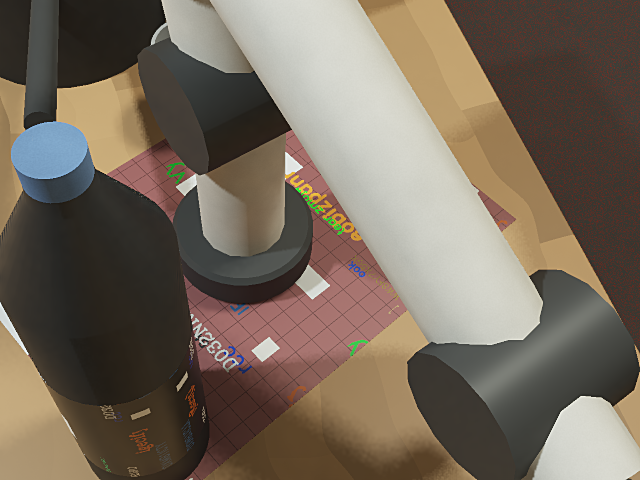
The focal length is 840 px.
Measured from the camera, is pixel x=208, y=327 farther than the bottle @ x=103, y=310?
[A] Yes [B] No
[A]
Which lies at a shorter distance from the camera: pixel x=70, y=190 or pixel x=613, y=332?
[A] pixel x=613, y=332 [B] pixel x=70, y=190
[B]
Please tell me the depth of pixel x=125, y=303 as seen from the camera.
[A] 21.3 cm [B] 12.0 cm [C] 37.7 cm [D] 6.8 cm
[C]
